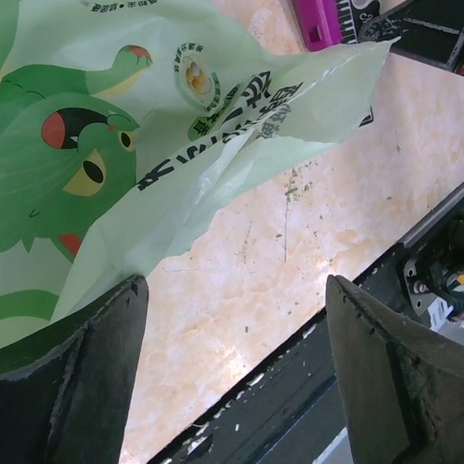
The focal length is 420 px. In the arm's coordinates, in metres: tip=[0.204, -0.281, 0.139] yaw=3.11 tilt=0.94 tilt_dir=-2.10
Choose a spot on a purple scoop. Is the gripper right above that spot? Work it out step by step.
Purple scoop: at (315, 28)
Where the gripper would land: (121, 249)
Error right in the image ≈ 0.137 m
Error up in the image ≈ 0.154 m
Image right, in the arm's axes = (cos(yaw), sin(yaw)) = (cos(3.11), sin(3.11)) = (-1.000, 0.032)
Image up, in the arm's axes = (-sin(yaw), cos(yaw)) = (-0.032, -1.000)
Move = error right × image right + error up × image up = 0.137 × (-1.000, 0.032) + 0.154 × (-0.032, -1.000) = (-0.142, -0.150) m
Target = tip + move = (0.204, -0.281) + (-0.142, -0.150) = (0.062, -0.431) m
Distance to move = √((-0.142)² + (-0.150)²) = 0.207 m
Lined up (within 0.02 m)? 0.207 ≥ 0.02, so no
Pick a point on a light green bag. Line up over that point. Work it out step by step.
Light green bag: at (31, 120)
Where the gripper would land: (121, 249)
Error right in the image ≈ -0.054 m
Error up in the image ≈ 0.066 m
Image right, in the arm's axes = (cos(yaw), sin(yaw)) = (cos(3.11), sin(3.11)) = (-1.000, 0.032)
Image up, in the arm's axes = (-sin(yaw), cos(yaw)) = (-0.032, -1.000)
Move = error right × image right + error up × image up = -0.054 × (-1.000, 0.032) + 0.066 × (-0.032, -1.000) = (0.052, -0.068) m
Target = tip + move = (0.204, -0.281) + (0.052, -0.068) = (0.256, -0.349) m
Distance to move = √(0.052² + (-0.068)²) = 0.086 m
Lined up already (within 0.02 m)? 0.086 ≥ 0.02, so no
